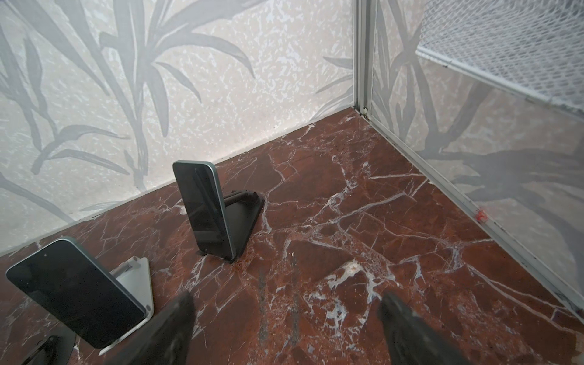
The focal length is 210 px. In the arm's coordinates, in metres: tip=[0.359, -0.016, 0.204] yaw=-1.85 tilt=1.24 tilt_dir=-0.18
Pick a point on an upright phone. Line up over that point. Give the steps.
Upright phone: at (205, 208)
Where the gripper would land: (330, 354)
Error right in the picture ≈ -0.138 m
Error up in the picture ≈ 0.147 m
Picture right, in the arm's axes = (cos(yaw), sin(yaw)) = (cos(-1.85), sin(-1.85)) = (-0.276, -0.961)
Picture up, in the arm's axes = (-sin(yaw), cos(yaw)) = (0.961, -0.276)
Move = error right · picture right + error up · picture up = -0.138 · (-0.276, -0.961) + 0.147 · (0.961, -0.276) = (0.179, 0.092) m
Goal = tip + move = (0.359, -0.016) + (0.179, 0.092) = (0.538, 0.076) m
Length of the move = √(0.179² + 0.092²) = 0.201 m
Lined up before moving (within 0.02 m)? 0.201 ≥ 0.02, so no
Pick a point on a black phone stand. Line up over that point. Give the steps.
Black phone stand: at (246, 214)
Where the gripper would land: (330, 354)
Error right in the picture ≈ -0.118 m
Error up in the picture ≈ 0.192 m
Picture right, in the arm's axes = (cos(yaw), sin(yaw)) = (cos(-1.85), sin(-1.85)) = (-0.276, -0.961)
Picture up, in the arm's axes = (-sin(yaw), cos(yaw)) = (0.961, -0.276)
Move = error right · picture right + error up · picture up = -0.118 · (-0.276, -0.961) + 0.192 · (0.961, -0.276) = (0.217, 0.060) m
Goal = tip + move = (0.359, -0.016) + (0.217, 0.060) = (0.576, 0.044) m
Length of the move = √(0.217² + 0.060²) = 0.225 m
Lined up before moving (within 0.02 m)? 0.225 ≥ 0.02, so no
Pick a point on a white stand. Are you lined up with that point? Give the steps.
White stand: at (135, 277)
Where the gripper would land: (330, 354)
Error right in the picture ≈ -0.310 m
Error up in the picture ≈ 0.106 m
Picture right, in the arm's axes = (cos(yaw), sin(yaw)) = (cos(-1.85), sin(-1.85)) = (-0.276, -0.961)
Picture up, in the arm's axes = (-sin(yaw), cos(yaw)) = (0.961, -0.276)
Move = error right · picture right + error up · picture up = -0.310 · (-0.276, -0.961) + 0.106 · (0.961, -0.276) = (0.187, 0.269) m
Goal = tip + move = (0.359, -0.016) + (0.187, 0.269) = (0.546, 0.253) m
Length of the move = √(0.187² + 0.269²) = 0.328 m
Lined up (within 0.02 m)? 0.328 ≥ 0.02, so no
